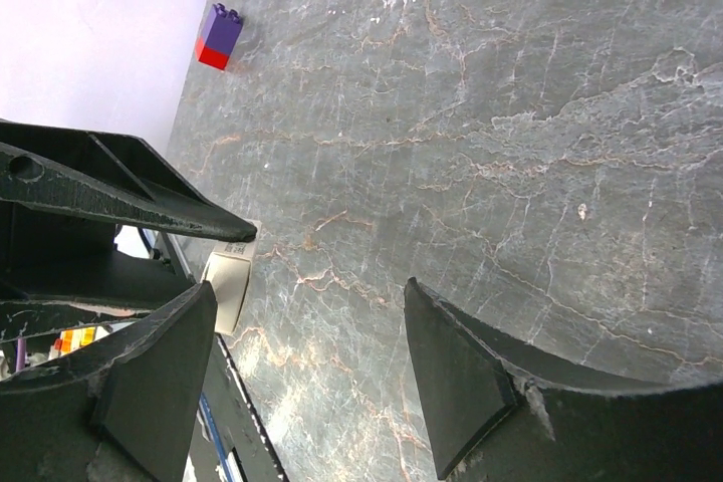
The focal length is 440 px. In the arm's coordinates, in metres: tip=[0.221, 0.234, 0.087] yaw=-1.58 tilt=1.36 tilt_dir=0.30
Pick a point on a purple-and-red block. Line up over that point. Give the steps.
Purple-and-red block: pixel (222, 27)
Going straight down, the gripper lands at: (455, 311)
Gap right in the picture ≈ -0.248 m
Gap up in the picture ≈ 0.342 m
Picture right, in the arm's axes = (cos(yaw), sin(yaw)) = (cos(-1.58), sin(-1.58)) = (-0.009, -1.000)
Picture up, in the arm's axes = (-sin(yaw), cos(yaw)) = (1.000, -0.009)
Move = gap right · picture right + gap up · picture up = -0.248 · (-0.009, -1.000) + 0.342 · (1.000, -0.009) = (0.344, 0.245) m
Goal = tip + move = (0.221, 0.234) + (0.344, 0.245) = (0.565, 0.479) m
Length of the move = √(0.344² + 0.245²) = 0.422 m
Lined up already (within 0.02 m)? 0.422 ≥ 0.02, so no
